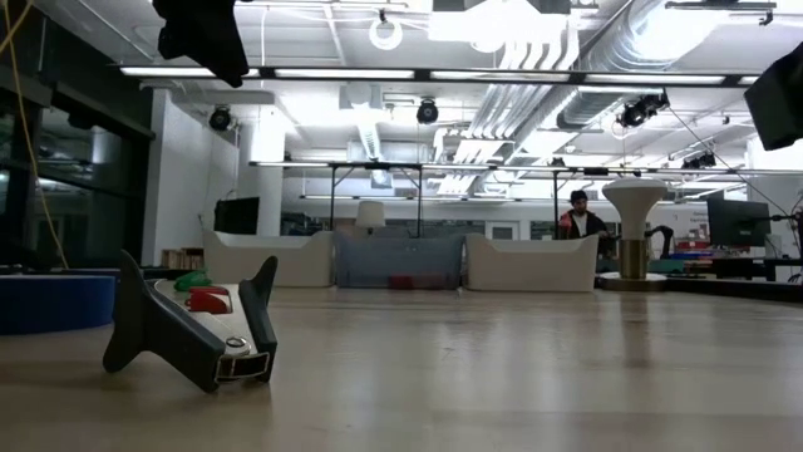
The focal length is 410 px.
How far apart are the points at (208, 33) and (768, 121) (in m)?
0.423
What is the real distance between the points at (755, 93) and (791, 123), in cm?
2.9
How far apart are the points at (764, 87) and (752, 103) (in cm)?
1.6
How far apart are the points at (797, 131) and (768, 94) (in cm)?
2.2
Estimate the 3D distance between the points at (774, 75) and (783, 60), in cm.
0.7
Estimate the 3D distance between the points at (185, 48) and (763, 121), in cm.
47.8
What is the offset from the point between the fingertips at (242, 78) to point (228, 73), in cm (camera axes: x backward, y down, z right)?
-0.6, -0.7, -1.7
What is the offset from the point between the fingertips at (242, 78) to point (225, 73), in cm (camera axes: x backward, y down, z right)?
-0.4, -0.7, -2.0
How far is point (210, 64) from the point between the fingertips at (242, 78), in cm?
3.7
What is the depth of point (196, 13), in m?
0.375
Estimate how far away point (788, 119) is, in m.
0.176
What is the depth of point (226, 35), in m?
0.395
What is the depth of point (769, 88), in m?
0.184
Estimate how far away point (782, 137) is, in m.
0.187
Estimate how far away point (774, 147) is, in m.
0.196
